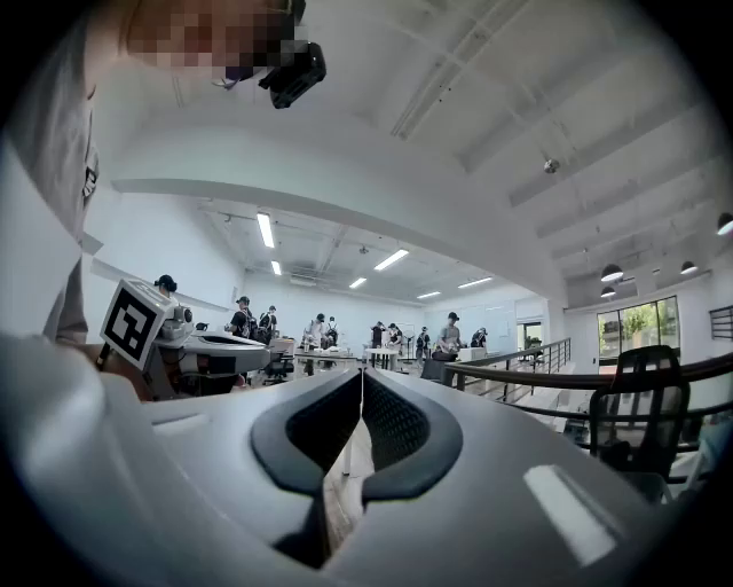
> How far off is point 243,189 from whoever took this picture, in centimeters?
104.1 centimeters.
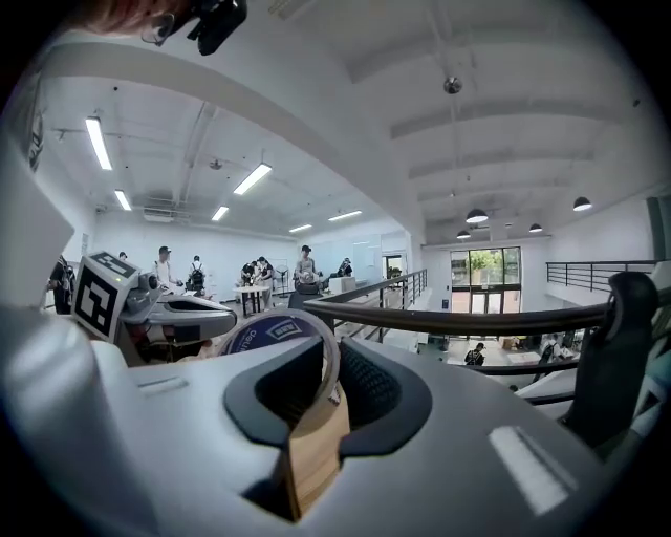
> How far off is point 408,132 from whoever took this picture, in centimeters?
241.2 centimeters.
